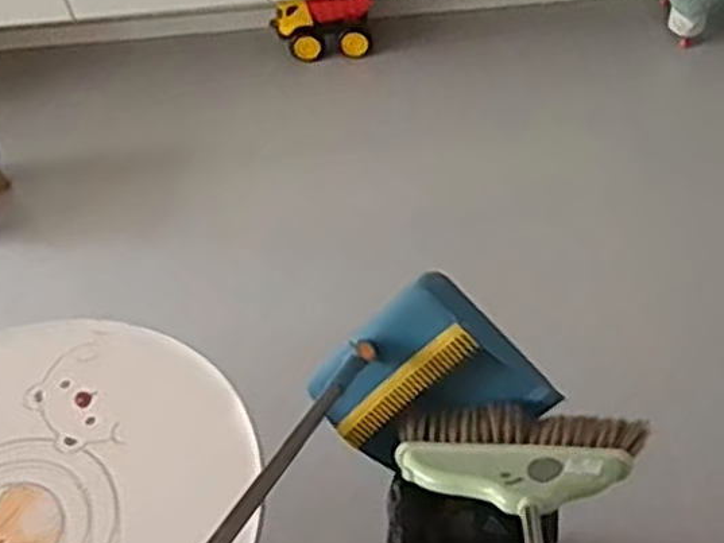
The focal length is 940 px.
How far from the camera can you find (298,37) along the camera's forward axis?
90.56 inches

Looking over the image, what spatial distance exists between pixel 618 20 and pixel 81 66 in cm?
126.4

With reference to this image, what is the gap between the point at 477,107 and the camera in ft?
7.36

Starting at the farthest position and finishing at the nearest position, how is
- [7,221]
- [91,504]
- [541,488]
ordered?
[7,221] > [91,504] > [541,488]

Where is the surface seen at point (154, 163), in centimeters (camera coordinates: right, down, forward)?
(-47.2, -24.8, 223.8)

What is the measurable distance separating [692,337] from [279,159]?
1064 mm

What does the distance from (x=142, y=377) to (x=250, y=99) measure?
3.987ft

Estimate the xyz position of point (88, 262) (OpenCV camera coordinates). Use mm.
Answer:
(-599, -20, 2166)

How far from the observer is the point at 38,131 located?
7.283 ft

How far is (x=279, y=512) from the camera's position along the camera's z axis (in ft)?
5.24

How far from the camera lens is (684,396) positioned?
1.99 metres

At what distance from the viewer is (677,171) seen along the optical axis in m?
2.21

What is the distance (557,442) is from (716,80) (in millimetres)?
1485

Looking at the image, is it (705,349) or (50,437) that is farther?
(705,349)

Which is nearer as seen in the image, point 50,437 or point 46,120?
point 50,437

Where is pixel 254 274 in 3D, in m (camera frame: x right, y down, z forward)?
(-0.243, 0.006, 2.198)

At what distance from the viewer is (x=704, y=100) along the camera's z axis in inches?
87.81

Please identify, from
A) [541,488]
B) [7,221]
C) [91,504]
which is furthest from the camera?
[7,221]

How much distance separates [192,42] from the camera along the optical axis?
2.25 metres

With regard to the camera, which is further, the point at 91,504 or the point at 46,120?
the point at 46,120

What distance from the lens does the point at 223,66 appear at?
227.3 centimetres

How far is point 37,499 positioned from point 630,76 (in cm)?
171.9

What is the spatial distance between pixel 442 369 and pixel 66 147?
1422mm
